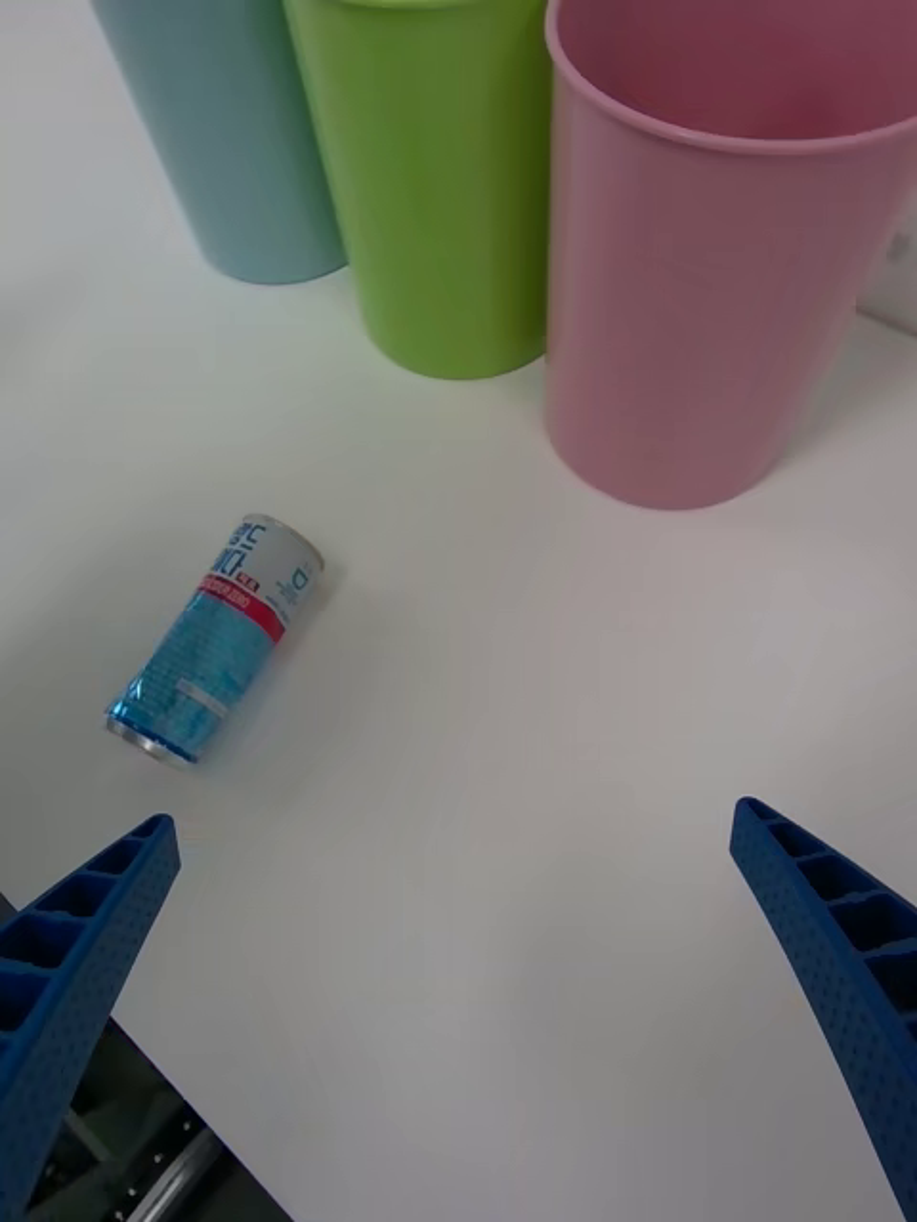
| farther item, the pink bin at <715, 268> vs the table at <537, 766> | The table |
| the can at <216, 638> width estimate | 5 cm |
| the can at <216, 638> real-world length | 13 cm |
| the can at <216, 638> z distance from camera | 37 cm |
